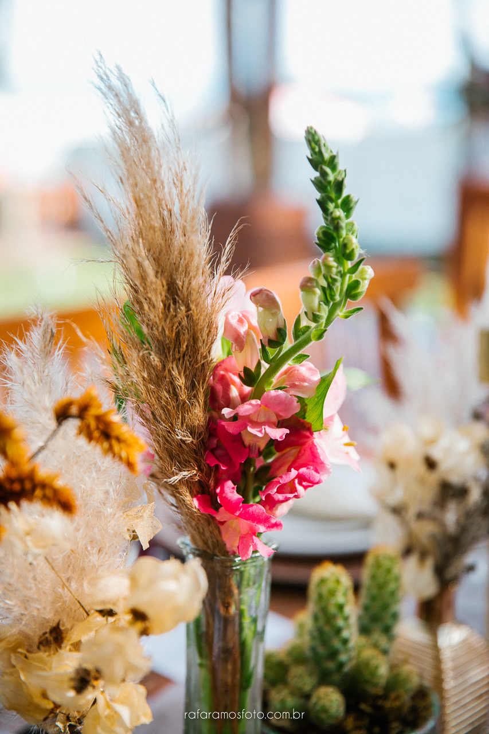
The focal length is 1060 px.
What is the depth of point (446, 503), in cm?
86.2
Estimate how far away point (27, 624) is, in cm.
56.7
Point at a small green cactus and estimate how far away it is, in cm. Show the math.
Location: (332, 621)
Opposite edges: (327, 561), (335, 684)
Apparent span = √((335 − 327)² + (684 − 561)²) = 123 px
Physical span ≈ 8.5 cm
Depth = focal length × physical span ÷ apparent span = 1060 × 8.5 ÷ 123 = 73.3 cm
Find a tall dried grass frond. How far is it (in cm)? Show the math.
Location: (162, 297)
Opposite edges: (118, 70), (195, 543)
Apparent span = √((195 − 118)² + (543 − 70)²) = 479 px
Physical span ≈ 26.2 cm
Depth = focal length × physical span ÷ apparent span = 1060 × 26.2 ÷ 479 = 58.0 cm
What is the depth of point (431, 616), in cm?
88.0
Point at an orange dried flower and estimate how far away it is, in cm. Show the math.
Location: (102, 427)
Opposite edges: (64, 398), (138, 456)
Apparent span = √((138 − 64)² + (456 − 398)²) = 94 px
Physical span ≈ 4.9 cm
Depth = focal length × physical span ÷ apparent span = 1060 × 4.9 ÷ 94 = 55.3 cm
